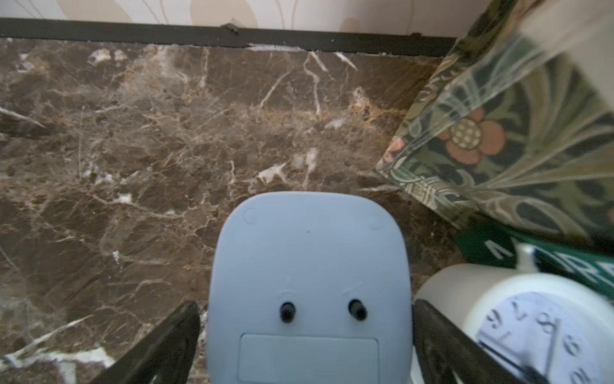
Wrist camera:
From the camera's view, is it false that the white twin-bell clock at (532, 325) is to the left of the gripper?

yes

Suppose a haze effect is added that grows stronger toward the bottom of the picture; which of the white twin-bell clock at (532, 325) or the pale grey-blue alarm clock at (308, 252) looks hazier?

the white twin-bell clock

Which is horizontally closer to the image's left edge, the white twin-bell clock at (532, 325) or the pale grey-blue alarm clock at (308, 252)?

the pale grey-blue alarm clock

